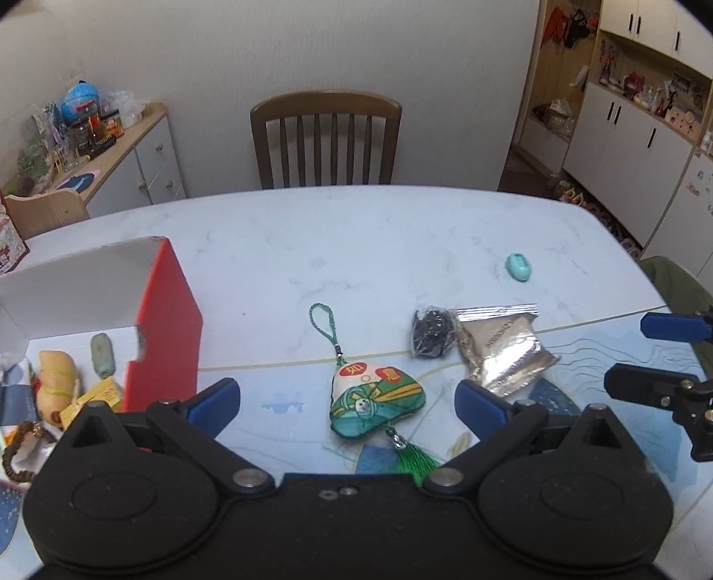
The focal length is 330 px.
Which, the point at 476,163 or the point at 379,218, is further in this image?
the point at 476,163

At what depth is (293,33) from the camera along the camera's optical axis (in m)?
0.743

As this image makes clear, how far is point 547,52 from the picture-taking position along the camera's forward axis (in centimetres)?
179.1

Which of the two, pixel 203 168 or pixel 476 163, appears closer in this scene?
pixel 203 168

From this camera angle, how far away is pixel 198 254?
0.390 m

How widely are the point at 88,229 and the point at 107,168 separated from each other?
213mm

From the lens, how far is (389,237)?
0.420 meters

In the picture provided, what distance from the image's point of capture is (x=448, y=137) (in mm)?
1096

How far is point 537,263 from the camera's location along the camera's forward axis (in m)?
0.405

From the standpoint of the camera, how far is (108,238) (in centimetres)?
41.3

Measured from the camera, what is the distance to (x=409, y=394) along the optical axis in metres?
0.245

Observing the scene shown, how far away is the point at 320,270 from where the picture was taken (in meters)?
0.377

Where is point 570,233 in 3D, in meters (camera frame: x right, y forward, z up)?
(0.376, 0.467, 0.121)

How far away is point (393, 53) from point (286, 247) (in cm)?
87.8

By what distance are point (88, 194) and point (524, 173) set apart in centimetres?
281.1

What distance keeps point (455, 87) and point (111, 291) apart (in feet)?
3.860

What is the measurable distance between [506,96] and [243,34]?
37.33 inches

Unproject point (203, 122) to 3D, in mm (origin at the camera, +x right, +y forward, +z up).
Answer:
(-485, 906, 603)

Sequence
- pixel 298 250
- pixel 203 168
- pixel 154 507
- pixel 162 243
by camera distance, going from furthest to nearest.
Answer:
pixel 203 168 → pixel 298 250 → pixel 162 243 → pixel 154 507

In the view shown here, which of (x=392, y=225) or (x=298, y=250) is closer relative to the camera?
(x=298, y=250)

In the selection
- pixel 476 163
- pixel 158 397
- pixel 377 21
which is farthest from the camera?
pixel 476 163

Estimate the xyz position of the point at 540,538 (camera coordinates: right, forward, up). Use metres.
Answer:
(0.030, 0.036, -0.037)

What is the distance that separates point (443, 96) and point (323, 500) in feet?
4.070
